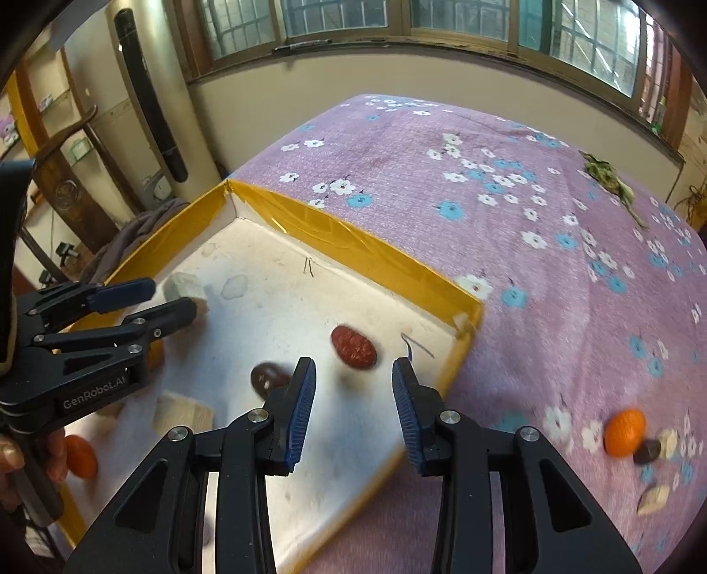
- In a horizontally flipped copy of this photo, which side of the pale cube at (183, 285) would the red date be on: left or right?
= left
- Would 'it's to the right of the pale cube at (183, 285)' be a correct hint for locating the red date in this photo?
= yes
